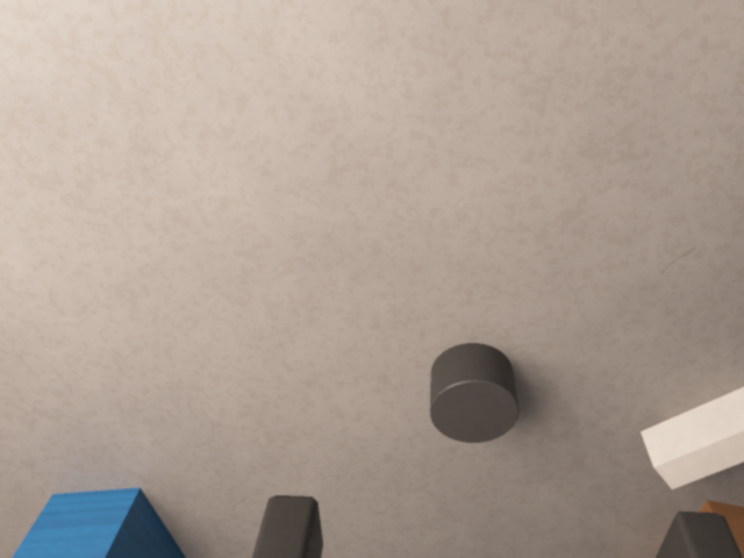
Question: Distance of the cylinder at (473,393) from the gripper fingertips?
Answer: Approx. 102 mm

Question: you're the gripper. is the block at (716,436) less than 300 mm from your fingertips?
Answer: Yep

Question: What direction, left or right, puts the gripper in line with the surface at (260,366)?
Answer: Left

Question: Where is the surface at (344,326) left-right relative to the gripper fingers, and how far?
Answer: Left by 50 mm

